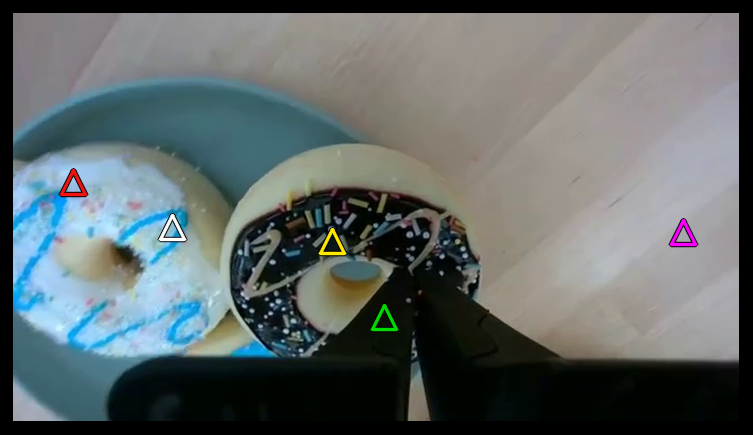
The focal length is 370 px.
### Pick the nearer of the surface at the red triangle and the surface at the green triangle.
surface at the green triangle

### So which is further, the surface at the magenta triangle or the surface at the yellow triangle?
surface at the magenta triangle

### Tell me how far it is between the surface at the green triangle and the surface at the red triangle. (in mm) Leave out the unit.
105

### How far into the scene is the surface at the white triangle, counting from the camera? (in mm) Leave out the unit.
116

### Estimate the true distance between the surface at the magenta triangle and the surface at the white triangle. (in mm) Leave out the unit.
222

